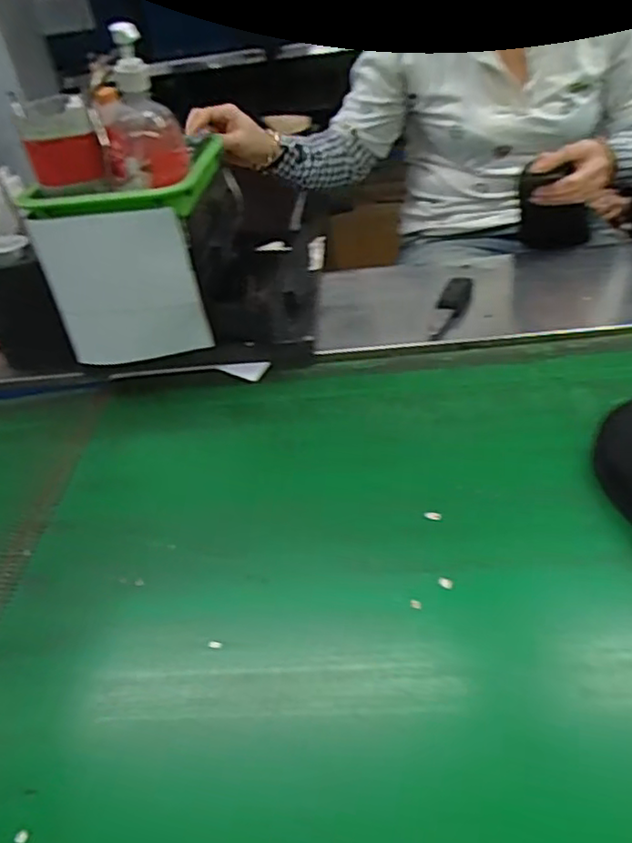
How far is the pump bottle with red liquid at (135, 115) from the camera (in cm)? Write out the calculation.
Opposite edges: (109, 25), (164, 187)
True size ≈ 18.1 cm
Apparent size = sqrt((164 - 109)^2 + (187 - 25)^2) = 171 px
Focal length ≈ 660 px
Distance = focal length * true size / apparent size = 660 * 18.1 / 171 = 69.9 cm
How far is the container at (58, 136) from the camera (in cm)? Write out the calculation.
Opposite edges: (11, 96), (105, 181)
True size ≈ 13.8 cm
Apparent size = sqrt((105 - 11)^2 + (181 - 96)^2) = 127 px
Distance = focal length * true size / apparent size = 660 * 13.8 / 127 = 71.7 cm
